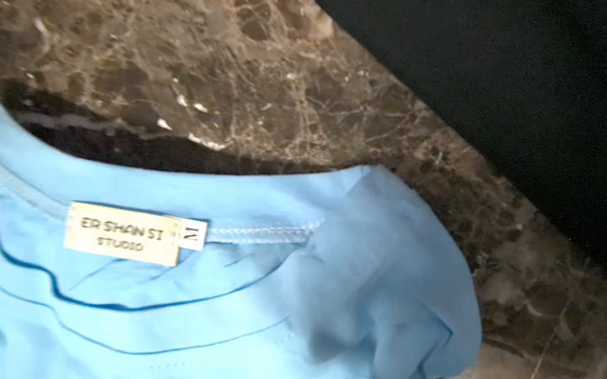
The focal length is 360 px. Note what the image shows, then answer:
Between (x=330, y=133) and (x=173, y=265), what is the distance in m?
0.076

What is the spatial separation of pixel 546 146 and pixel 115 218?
15.4 cm

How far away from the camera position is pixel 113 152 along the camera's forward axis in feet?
0.599

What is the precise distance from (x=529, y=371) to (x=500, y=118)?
82 mm

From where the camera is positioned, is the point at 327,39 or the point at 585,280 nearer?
the point at 585,280

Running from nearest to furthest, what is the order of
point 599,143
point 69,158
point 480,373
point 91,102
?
point 599,143 → point 480,373 → point 69,158 → point 91,102

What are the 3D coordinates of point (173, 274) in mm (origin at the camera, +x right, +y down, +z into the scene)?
(-49, 31, 147)

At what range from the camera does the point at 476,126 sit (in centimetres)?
11.4

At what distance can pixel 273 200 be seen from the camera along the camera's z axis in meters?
0.135

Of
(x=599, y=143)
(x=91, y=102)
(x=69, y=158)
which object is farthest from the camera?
(x=91, y=102)

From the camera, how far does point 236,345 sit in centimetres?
13.8

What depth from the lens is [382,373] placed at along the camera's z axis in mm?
119

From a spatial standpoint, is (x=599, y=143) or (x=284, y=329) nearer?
(x=599, y=143)

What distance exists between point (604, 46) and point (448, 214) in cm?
6.6

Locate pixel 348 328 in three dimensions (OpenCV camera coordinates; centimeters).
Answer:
(1.6, 4.4, 12.3)

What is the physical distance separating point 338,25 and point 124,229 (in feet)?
0.353

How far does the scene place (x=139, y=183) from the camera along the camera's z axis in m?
0.145

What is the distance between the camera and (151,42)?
0.565 ft

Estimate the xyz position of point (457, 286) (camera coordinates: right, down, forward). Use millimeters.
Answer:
(50, 30, 113)

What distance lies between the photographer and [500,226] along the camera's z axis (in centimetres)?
11.8

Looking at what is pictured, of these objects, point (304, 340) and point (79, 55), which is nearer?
point (304, 340)

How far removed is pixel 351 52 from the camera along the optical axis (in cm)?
13.6

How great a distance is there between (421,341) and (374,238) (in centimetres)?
3.5
